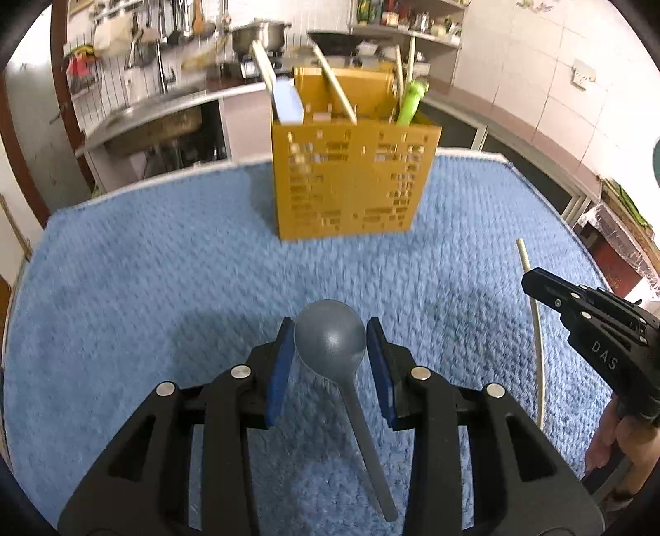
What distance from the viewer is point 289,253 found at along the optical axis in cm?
25.7

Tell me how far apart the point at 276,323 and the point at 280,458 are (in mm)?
112

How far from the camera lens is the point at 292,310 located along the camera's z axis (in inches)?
8.53

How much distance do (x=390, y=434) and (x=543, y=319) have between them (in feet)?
0.75

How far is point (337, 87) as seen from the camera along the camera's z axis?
20.6cm

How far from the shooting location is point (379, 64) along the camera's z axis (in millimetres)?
1086

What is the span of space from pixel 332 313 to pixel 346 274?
12.4cm

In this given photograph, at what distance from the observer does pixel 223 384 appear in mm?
67

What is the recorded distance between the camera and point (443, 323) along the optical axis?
217mm

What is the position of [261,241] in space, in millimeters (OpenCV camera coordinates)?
(-73, -23, 265)

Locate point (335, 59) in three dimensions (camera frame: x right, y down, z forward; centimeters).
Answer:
(2.5, -94.9, 91.0)

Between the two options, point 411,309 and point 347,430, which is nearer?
point 347,430

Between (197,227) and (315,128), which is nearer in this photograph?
(315,128)

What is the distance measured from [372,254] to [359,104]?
0.536ft

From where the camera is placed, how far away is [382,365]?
82 mm

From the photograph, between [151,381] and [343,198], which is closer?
[151,381]

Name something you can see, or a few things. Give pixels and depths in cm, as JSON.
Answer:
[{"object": "grey spoon", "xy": [330, 338], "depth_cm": 11.7}, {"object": "perforated yellow holder", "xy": [351, 182], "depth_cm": 22.6}]

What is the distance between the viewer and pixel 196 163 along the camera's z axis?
1.11 m
